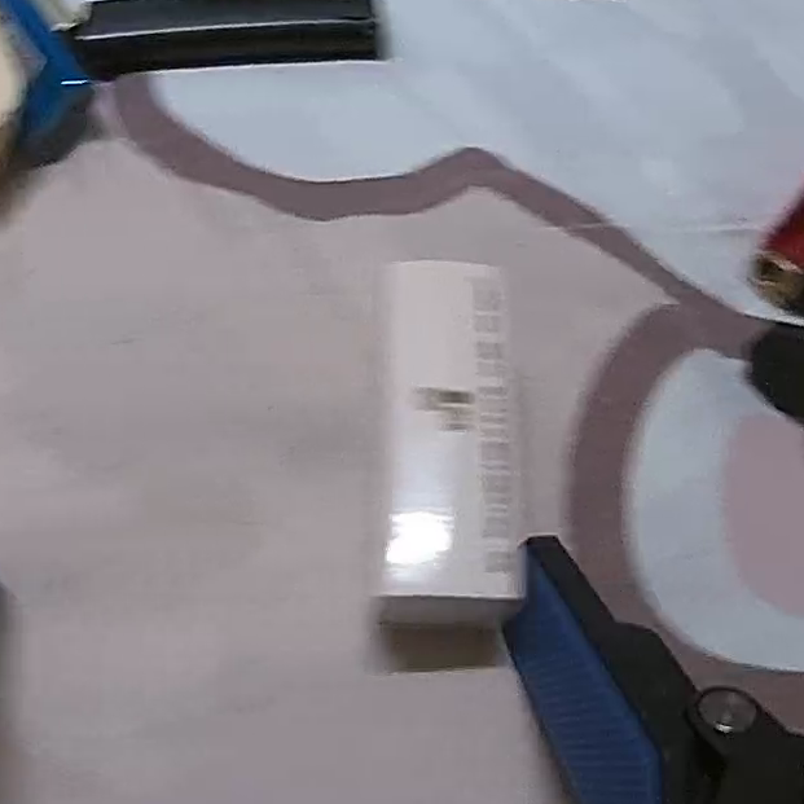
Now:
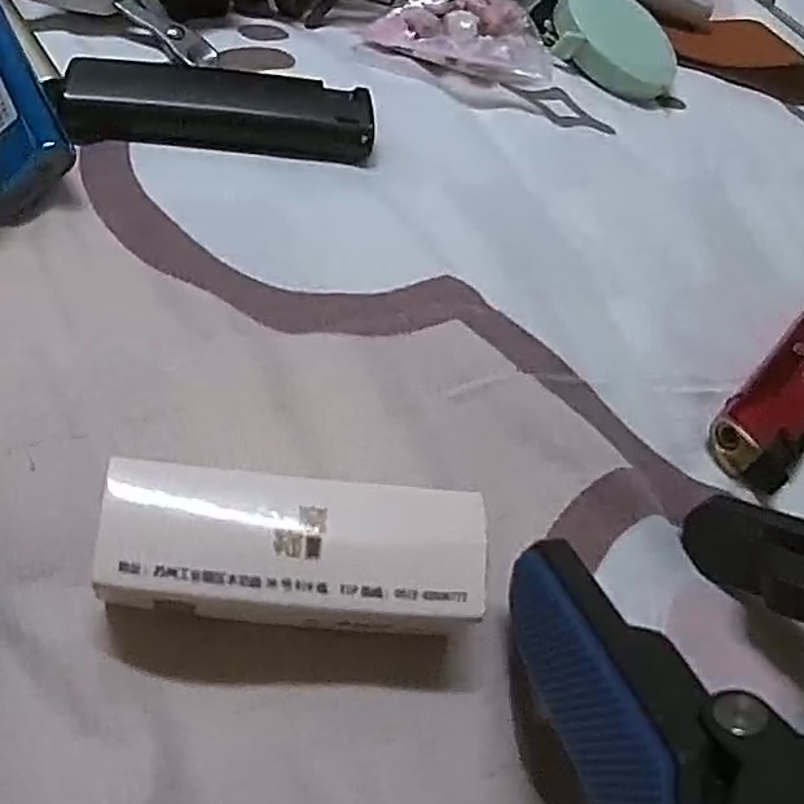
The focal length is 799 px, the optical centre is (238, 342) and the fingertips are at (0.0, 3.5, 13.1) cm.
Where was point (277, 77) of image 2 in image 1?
out of view
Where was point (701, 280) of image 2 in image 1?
[727, 127]
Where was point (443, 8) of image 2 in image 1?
out of view
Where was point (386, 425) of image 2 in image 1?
[424, 292]
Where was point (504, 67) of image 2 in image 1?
out of view
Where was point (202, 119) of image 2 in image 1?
[217, 39]
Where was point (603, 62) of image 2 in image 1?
out of view
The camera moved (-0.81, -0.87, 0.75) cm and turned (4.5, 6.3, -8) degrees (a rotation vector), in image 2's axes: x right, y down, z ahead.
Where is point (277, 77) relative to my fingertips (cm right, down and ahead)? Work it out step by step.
Same point in image 1: out of view, so can't triangulate
Estimated depth ≈ 19.3 cm
Right of the camera ≈ 1.0 cm
Down from the camera ≈ -6.7 cm
Offset = (right, down, depth) - fingertips = (1.0, -6.7, 19.3) - (0.0, 3.5, 13.1) = (1.0, -10.2, 6.2) cm
Is that point where the fingertips would close? no
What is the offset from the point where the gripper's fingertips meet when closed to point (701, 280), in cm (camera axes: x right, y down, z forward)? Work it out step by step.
Same point in image 1: (727, 127)
Lens distortion: too large to triangulate
Estimated depth ≈ 18.2 cm
Right of the camera ≈ 12.0 cm
Down from the camera ≈ -1.6 cm
Offset = (right, down, depth) - fingertips = (12.0, -1.6, 18.2) - (0.0, 3.5, 13.1) = (12.0, -5.1, 5.1) cm
Is that point where the fingertips would close? no
